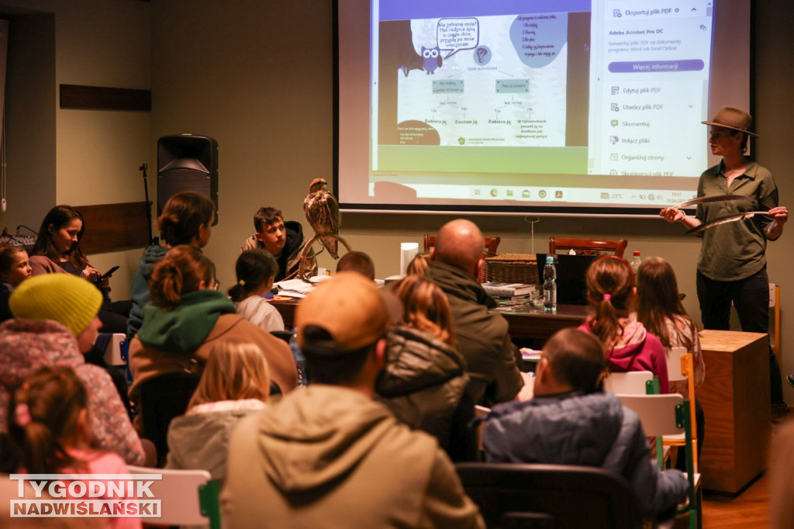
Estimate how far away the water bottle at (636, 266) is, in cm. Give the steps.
Opposite edges: (640, 252), (635, 280)
Physical size ≈ 17.6 cm
Apparent size = √((640 - 635)² + (280 - 252)²) = 28 px
Focal length ≈ 850 px
Distance from the camera = focal length · physical size / apparent size = 850 · 17.6 / 28 = 534.3 cm
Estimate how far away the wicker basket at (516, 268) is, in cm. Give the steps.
Opposite edges: (485, 269), (538, 269)
Physical size ≈ 30.7 cm
Apparent size = 538 - 485 = 53 px
Distance from the camera = focal length · physical size / apparent size = 850 · 30.7 / 53 = 492.4 cm
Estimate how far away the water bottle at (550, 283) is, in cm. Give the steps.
Opposite edges: (549, 255), (549, 311)
Physical size ≈ 29.2 cm
Apparent size = 311 - 255 = 56 px
Distance from the camera = focal length · physical size / apparent size = 850 · 29.2 / 56 = 443.2 cm
